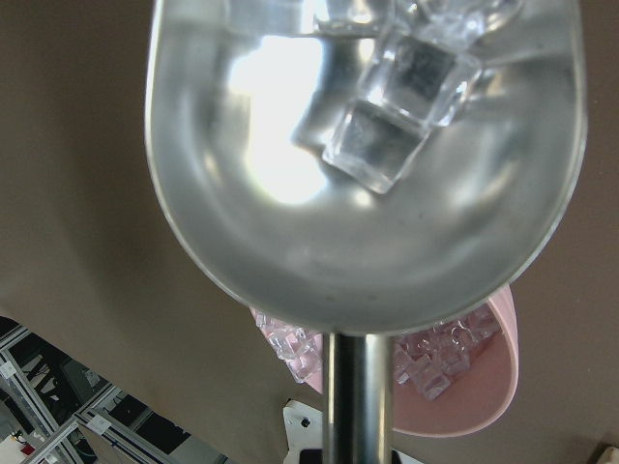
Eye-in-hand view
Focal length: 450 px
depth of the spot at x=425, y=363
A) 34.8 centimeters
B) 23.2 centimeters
A) 34.8 centimeters

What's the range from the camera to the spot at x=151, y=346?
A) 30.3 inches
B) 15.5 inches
A) 30.3 inches

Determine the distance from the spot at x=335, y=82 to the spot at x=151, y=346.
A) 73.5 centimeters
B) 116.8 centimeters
A) 73.5 centimeters

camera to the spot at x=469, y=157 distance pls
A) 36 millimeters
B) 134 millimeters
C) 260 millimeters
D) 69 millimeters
B) 134 millimeters

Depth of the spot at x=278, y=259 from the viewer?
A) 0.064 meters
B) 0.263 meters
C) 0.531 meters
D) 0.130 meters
D) 0.130 meters

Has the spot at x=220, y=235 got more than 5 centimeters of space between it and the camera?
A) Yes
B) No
A) Yes

